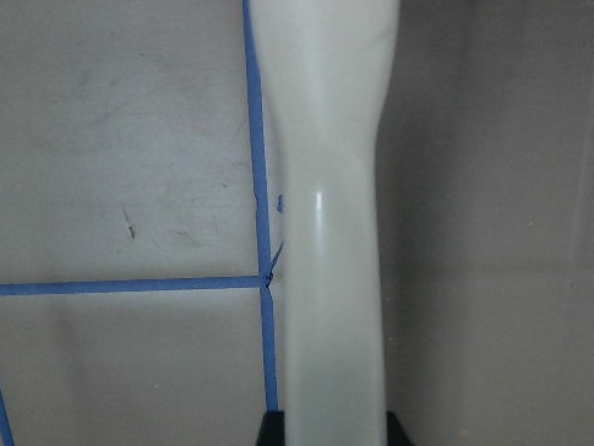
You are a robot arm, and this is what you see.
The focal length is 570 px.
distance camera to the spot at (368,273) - 14 centimetres.
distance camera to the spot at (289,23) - 14 centimetres.
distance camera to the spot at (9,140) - 42 centimetres.
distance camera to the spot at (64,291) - 46 centimetres.
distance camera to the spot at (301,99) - 14 centimetres.
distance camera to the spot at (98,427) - 49 centimetres.
